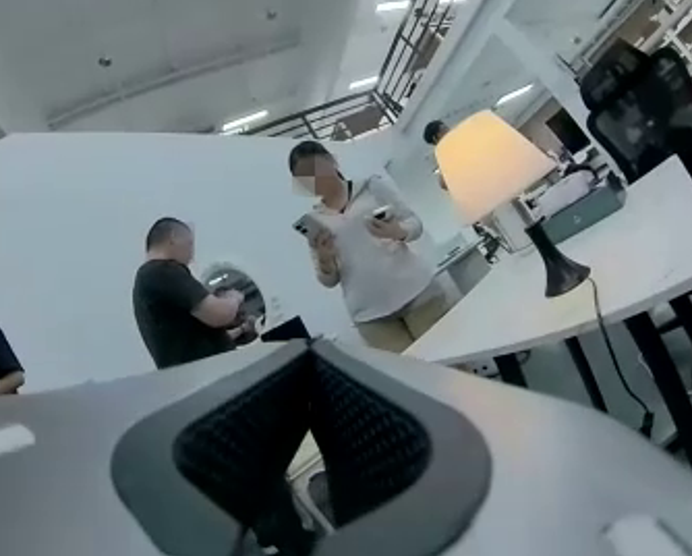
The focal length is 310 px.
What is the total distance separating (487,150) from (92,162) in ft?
9.121

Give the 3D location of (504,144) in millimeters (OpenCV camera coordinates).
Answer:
(279, -214, 472)

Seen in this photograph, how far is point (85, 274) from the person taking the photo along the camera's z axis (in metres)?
1.791

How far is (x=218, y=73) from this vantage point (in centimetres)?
443.5

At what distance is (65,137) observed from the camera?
6.082 feet

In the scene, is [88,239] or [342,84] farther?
[342,84]

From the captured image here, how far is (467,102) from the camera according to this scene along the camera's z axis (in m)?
4.116

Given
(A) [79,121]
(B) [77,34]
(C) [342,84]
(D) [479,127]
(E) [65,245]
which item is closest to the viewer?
(D) [479,127]

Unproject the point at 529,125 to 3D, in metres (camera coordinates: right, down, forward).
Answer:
(3.500, -2.609, 4.881)

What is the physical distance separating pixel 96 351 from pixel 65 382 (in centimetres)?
29.7

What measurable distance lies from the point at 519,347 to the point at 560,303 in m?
0.108

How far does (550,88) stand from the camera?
2335mm

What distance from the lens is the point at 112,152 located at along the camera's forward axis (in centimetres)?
200.4

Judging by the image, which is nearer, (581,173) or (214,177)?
(581,173)

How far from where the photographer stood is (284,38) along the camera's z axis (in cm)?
428.6

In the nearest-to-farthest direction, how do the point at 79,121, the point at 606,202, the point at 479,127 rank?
the point at 479,127 < the point at 606,202 < the point at 79,121

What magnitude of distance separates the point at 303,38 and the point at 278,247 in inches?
176.58

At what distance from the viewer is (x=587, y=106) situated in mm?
1026

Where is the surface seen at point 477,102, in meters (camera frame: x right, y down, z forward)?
(2.187, -2.667, 4.248)

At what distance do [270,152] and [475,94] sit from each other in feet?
11.213

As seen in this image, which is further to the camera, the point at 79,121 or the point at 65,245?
the point at 79,121

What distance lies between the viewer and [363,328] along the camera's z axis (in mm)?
1291

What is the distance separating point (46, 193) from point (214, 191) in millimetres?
1379
